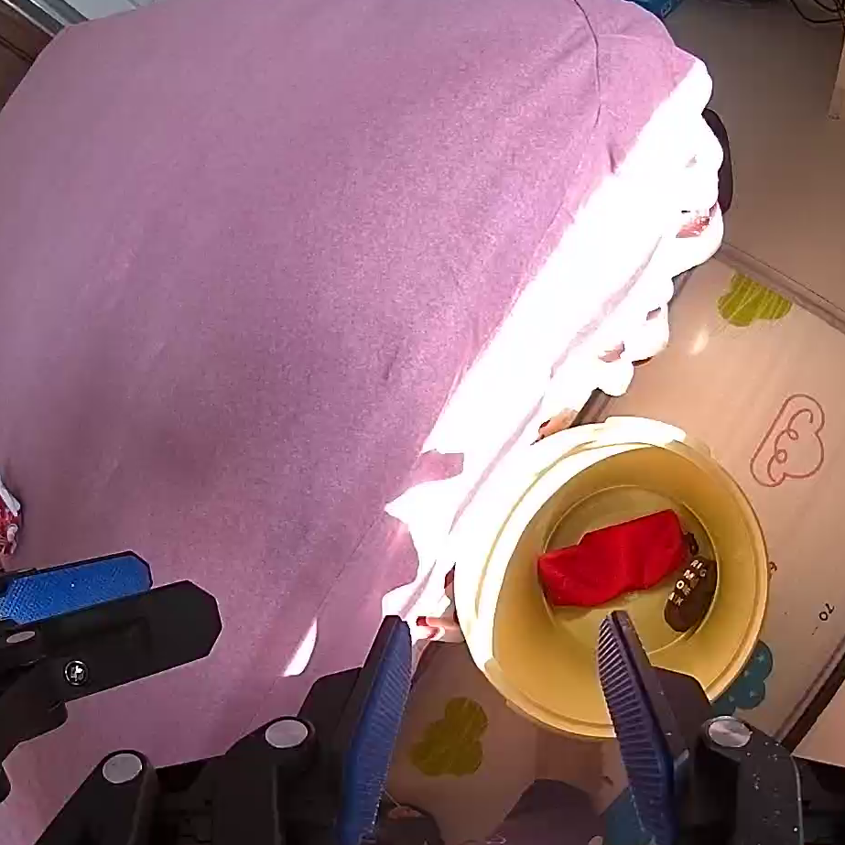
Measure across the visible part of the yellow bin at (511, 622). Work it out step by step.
Real span ≈ 28.4 cm
Edges: (463, 632), (756, 518)
Span in pixels = sqrt((756 - 463)^2 + (632 - 518)^2) = 314 px
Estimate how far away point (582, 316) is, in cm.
39.5
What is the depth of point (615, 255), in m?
0.37
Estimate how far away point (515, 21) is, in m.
0.30
